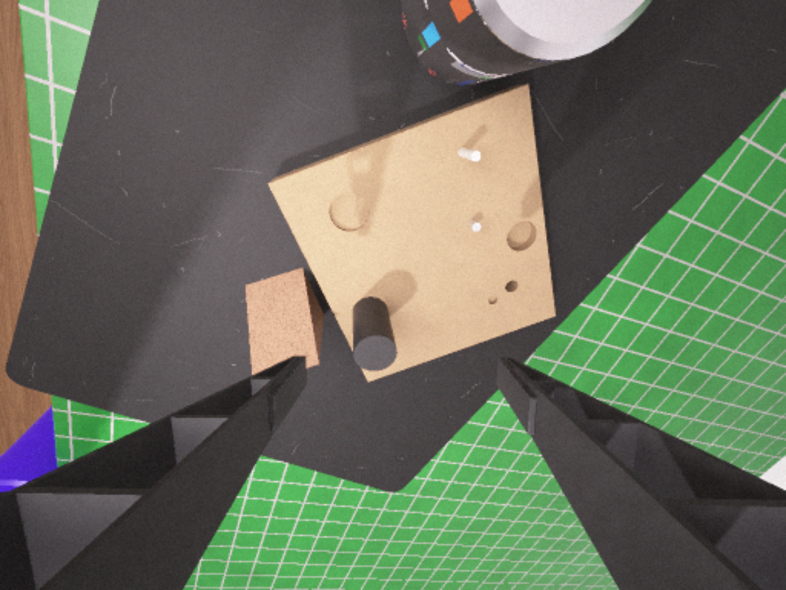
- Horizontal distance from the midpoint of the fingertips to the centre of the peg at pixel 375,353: 0.027 meters
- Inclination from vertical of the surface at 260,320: 35 deg
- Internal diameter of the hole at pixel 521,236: 0.021 meters
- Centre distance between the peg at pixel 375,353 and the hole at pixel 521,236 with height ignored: 0.119 meters
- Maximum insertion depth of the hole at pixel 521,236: 0.008 meters
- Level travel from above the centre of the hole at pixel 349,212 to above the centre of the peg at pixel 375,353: 0.075 meters
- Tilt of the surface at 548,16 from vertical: 90 deg
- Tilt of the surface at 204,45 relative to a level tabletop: 0 deg
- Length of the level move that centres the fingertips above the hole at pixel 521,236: 0.102 meters
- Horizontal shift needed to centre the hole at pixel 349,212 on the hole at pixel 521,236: 0.119 meters
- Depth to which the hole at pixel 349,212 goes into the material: 0.004 meters
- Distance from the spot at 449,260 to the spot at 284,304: 0.119 meters
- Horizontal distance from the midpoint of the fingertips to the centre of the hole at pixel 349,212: 0.052 meters
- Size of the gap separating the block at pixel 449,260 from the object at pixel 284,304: 0.011 meters
